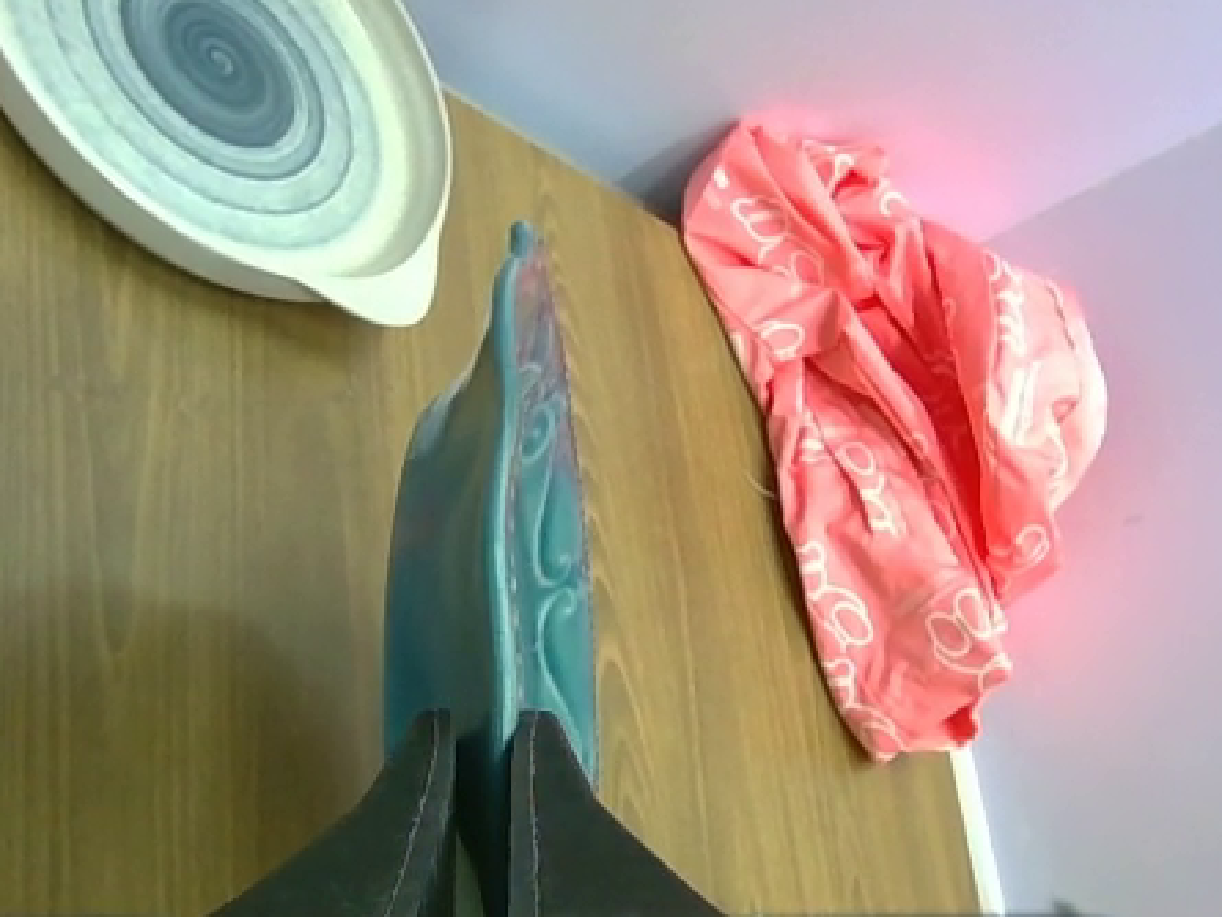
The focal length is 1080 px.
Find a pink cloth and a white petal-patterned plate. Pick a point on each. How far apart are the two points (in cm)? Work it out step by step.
Pink cloth: at (921, 369), depth: about 59.8 cm
White petal-patterned plate: at (232, 91), depth: about 37.2 cm
Offset across the image: about 32.4 cm
Depth offset = 59.8 - 37.2 = 22.6 cm
Total distance = sqrt(offset across the image^2 + depth offset^2) = sqrt(32.4^2 + 22.6^2) = 39.5 cm
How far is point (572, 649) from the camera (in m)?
0.157
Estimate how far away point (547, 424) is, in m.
0.154
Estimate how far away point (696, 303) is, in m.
0.587
